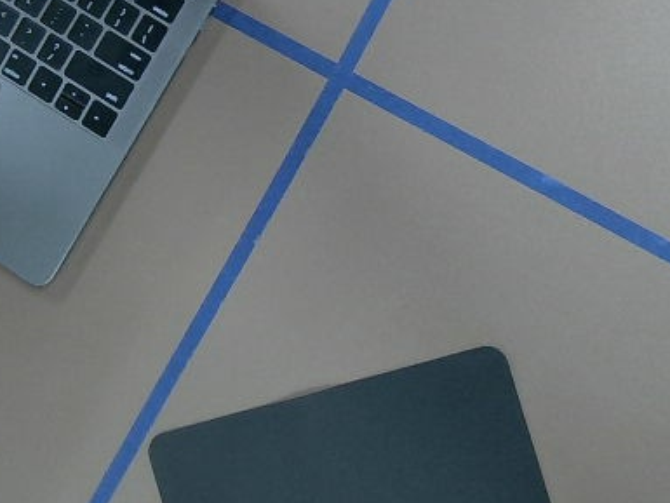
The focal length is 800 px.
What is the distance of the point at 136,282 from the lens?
0.46 m

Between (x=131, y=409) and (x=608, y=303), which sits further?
(x=131, y=409)

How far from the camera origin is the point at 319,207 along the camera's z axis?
0.45 metres

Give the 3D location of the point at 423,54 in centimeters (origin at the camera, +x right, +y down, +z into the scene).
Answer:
(4.8, -10.7, 43.6)

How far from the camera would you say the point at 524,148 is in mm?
432

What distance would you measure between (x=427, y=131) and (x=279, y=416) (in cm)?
17.9

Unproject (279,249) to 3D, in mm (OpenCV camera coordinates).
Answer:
(-31, -1, 450)

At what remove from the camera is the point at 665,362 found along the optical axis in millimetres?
427

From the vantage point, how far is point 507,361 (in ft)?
1.43

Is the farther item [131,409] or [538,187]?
[131,409]

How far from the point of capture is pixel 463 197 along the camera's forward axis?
0.44m

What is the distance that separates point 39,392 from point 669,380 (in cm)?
35.1

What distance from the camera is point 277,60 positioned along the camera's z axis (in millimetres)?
446

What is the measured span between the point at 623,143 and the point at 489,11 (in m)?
0.10

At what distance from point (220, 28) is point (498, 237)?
0.19 metres

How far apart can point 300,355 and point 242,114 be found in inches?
5.50

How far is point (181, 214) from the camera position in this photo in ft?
1.50

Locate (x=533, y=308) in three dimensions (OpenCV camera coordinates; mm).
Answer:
(106, 31, 434)

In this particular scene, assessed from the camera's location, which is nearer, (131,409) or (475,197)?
(475,197)

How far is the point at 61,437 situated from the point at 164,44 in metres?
0.24

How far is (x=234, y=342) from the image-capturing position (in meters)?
0.46
